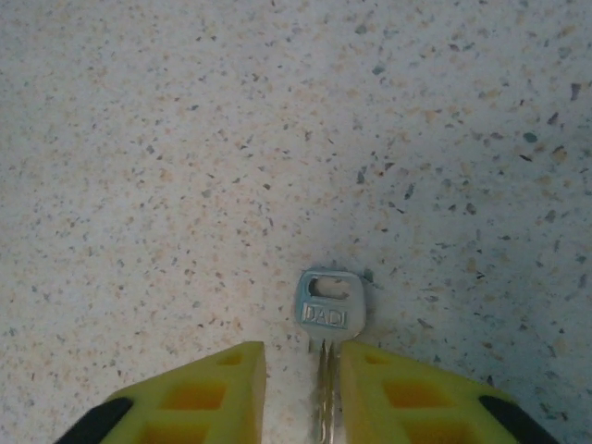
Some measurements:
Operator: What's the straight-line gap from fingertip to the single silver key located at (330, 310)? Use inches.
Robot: Approximately 1.0 inches
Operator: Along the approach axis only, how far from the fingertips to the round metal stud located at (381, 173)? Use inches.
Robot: No round metal stud in this image
